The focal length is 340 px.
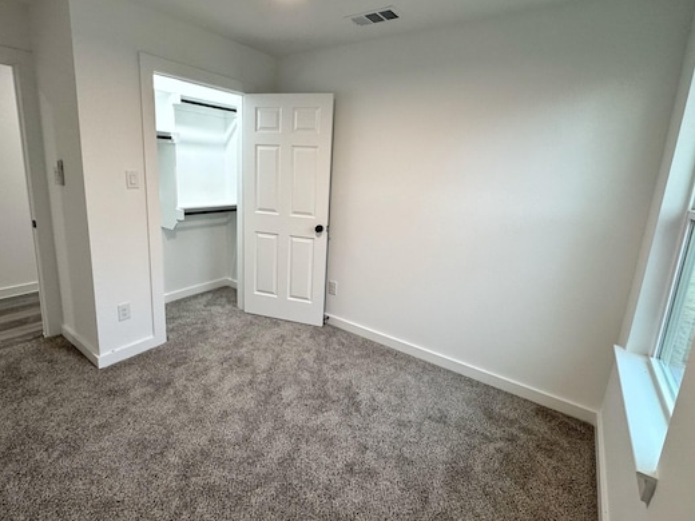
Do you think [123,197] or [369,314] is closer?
[123,197]

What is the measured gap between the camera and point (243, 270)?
323cm

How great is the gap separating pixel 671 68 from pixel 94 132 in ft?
10.2

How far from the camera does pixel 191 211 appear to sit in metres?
3.30

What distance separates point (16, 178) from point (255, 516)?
3.76 meters

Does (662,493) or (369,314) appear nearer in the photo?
(662,493)

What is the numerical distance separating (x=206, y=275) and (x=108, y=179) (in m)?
1.80

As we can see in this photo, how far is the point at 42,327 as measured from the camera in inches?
109

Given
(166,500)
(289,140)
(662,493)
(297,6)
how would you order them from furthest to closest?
(289,140) > (297,6) > (166,500) > (662,493)

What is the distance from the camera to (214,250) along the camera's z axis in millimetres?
3775

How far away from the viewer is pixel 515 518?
5.01 feet

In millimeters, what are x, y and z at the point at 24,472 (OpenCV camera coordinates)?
(-1437, 933, 1545)

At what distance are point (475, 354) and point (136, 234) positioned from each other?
251 cm

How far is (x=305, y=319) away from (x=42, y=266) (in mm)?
2072

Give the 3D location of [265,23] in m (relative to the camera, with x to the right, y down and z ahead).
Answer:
(-0.57, -1.64, 2.21)

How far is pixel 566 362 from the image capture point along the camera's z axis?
215 centimetres

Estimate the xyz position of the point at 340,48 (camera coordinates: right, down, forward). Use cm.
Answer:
(-6, -169, 259)

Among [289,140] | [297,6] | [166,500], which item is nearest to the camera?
[166,500]

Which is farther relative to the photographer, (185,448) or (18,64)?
(18,64)

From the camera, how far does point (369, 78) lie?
2.50m

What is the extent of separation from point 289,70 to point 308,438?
9.43 feet

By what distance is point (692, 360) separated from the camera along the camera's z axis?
0.95 meters

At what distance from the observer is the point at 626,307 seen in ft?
6.30
